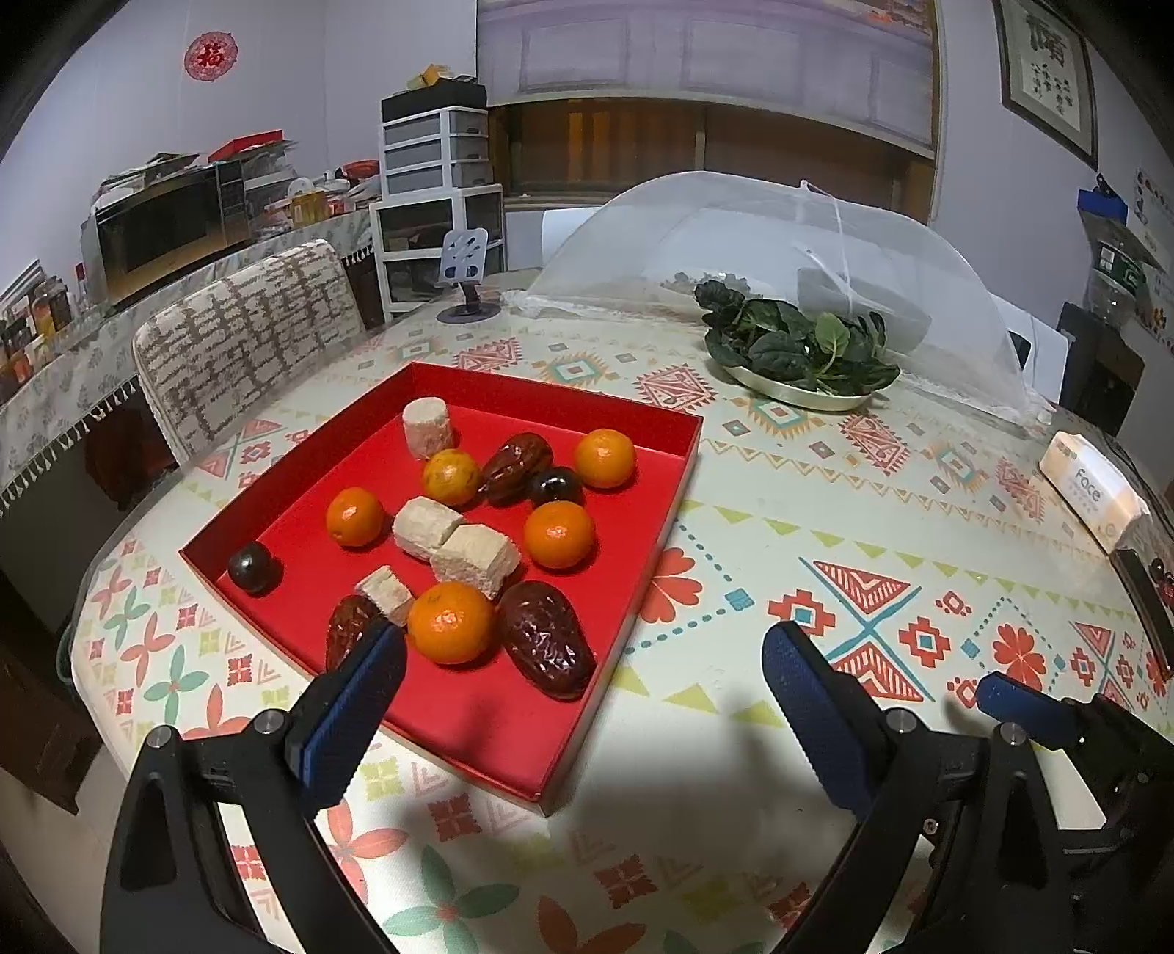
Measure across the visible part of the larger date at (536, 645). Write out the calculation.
True size ≈ 3.0 cm
Edges: (510, 659), (580, 624)
Size in pixels = √((580 − 510)² + (659 − 624)²) = 78 px
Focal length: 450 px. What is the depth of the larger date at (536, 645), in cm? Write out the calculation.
Depth = focal length × true size / size in pixels = 450 × 3.0 / 78 = 17.3 cm
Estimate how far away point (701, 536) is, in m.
0.242
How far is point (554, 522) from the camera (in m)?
0.208
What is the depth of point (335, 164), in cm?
132.1
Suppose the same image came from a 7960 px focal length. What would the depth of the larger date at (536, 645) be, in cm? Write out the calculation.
Depth = focal length × true size / size in pixels = 7960 × 3.0 / 78 = 306.2 cm
